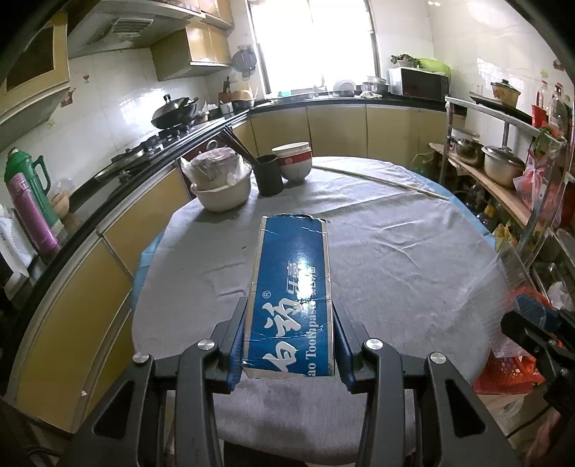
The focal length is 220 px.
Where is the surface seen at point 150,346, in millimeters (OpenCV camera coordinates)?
(-235, 173, 297)

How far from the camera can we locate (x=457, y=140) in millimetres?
707

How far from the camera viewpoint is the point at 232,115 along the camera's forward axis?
1.211m

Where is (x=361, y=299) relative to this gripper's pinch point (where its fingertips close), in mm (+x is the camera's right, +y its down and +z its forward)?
(116, 47, 192)

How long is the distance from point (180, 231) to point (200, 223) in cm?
6.0

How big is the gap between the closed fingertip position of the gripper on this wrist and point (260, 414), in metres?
0.194

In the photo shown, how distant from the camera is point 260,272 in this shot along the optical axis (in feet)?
0.361

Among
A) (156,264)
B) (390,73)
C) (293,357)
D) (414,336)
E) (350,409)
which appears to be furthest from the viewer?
(390,73)

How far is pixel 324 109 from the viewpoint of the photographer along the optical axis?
132.9 cm

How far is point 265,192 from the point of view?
24.25 inches

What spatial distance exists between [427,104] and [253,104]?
146.7 cm

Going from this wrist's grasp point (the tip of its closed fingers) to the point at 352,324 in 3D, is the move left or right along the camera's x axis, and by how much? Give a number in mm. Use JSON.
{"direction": "right", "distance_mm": 30}

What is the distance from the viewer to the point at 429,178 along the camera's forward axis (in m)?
1.372

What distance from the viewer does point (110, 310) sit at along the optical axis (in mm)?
450

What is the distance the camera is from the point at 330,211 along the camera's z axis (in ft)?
1.673

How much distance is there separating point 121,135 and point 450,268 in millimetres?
1583

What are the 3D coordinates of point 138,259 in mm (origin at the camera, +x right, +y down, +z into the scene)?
(-462, 40, 572)

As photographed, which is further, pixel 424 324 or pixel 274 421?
pixel 424 324

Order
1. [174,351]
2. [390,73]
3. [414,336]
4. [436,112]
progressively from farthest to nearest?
[390,73] → [436,112] → [174,351] → [414,336]

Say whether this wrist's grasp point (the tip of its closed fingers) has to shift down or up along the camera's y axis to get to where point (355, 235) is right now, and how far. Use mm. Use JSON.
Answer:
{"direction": "up", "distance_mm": 57}

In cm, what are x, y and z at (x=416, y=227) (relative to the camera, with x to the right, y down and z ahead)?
(28.3, -4.2, 42.3)

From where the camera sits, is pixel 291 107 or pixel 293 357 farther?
pixel 291 107

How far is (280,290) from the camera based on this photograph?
10.3cm

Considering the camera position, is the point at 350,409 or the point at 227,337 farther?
the point at 350,409

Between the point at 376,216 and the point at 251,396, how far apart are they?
431 millimetres

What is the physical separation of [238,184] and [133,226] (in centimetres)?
35.6
